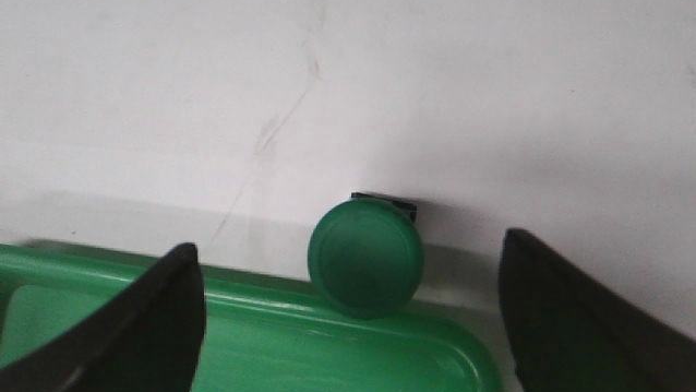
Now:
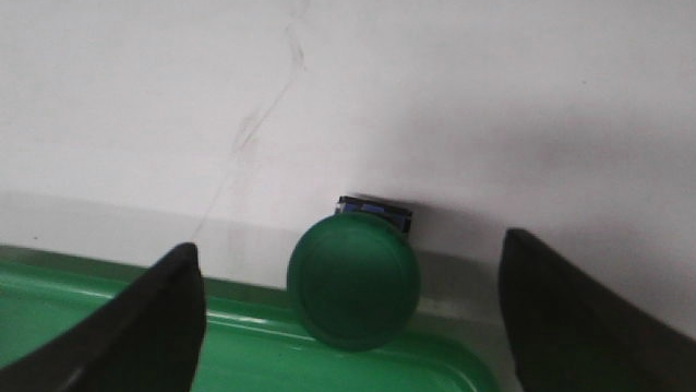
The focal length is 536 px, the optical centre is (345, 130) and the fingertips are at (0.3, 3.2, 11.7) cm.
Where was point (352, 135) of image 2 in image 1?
[364, 139]
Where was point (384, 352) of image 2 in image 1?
[391, 331]
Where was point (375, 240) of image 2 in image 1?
[384, 222]
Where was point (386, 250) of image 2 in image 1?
[394, 230]
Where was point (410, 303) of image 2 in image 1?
[415, 277]
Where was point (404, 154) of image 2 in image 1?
[410, 156]
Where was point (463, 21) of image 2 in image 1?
[464, 39]
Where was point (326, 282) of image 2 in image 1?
[342, 256]
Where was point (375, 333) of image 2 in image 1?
[384, 303]
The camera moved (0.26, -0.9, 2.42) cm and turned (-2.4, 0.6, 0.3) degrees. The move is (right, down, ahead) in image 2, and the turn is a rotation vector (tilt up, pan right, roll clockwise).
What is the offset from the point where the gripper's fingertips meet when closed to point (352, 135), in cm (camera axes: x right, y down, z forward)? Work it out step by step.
In image 1: (364, 139)
Lens distortion: small
With the camera's turn undone = (364, 139) rotated by (2.4, -0.6, -0.3) degrees = (358, 116)
Disparity in y = 116 - 135 = -19 px
Pixels from centre = 116 - 130 = -14 px
Depth = (focal length * move down - pixels from centre * move ahead) / disparity = (536 * (-0.9) - (-14) * 2.42) / (-19) = (-482.4 - (-33.88)) / (-19) = -448.52 / (-19) = 23.6 cm
Right of the camera = (x - centre x) * depth / focal length = (352 - 345) * 23.6 / 536 = 0.3 cm
Down from the camera = (y - centre y) * depth / focal length = (135 - 130) * 23.6 / 536 = 0.2 cm
Offset = (right, down, depth) - fingertips = (0.3, 0.2, 23.6) - (0.3, 3.2, 11.7) = (0.0, -3.0, 11.9) cm
Would the fingertips close on that exact spot? no
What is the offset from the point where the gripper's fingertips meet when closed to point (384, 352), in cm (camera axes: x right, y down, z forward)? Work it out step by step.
In image 1: (391, 331)
Lens distortion: small
With the camera's turn undone = (391, 331) rotated by (2.4, -0.6, -0.3) degrees = (386, 305)
Disparity in y = 305 - 352 = -47 px
Pixels from centre = 305 - 130 = 175 px
Depth = (focal length * move down - pixels from centre * move ahead) / disparity = (536 * (-0.9) - 175 * 2.42) / (-47) = (-482.4 - 423.5) / (-47) = -905.9 / (-47) = 19.3 cm
Right of the camera = (x - centre x) * depth / focal length = (384 - 345) * 19.3 / 536 = 1.4 cm
Down from the camera = (y - centre y) * depth / focal length = (352 - 130) * 19.3 / 536 = 8.0 cm
Offset = (right, down, depth) - fingertips = (1.4, 8.0, 19.3) - (0.3, 3.2, 11.7) = (1.1, 4.8, 7.6) cm
Would the fingertips close on that exact spot? no
